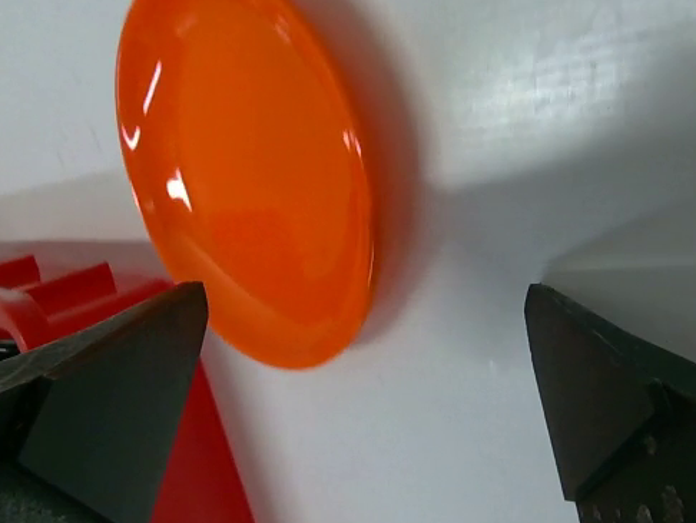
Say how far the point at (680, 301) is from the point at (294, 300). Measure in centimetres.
Just about 13.7 cm.
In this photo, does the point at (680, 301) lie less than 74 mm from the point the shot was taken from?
No.
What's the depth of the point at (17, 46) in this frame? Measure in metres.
That's 0.352 m.
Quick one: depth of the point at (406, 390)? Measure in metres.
The camera is 0.201 m from the point at (406, 390).
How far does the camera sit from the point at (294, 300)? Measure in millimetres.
It's about 220 mm away.
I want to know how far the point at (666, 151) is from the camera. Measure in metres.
0.113 m, roughly.
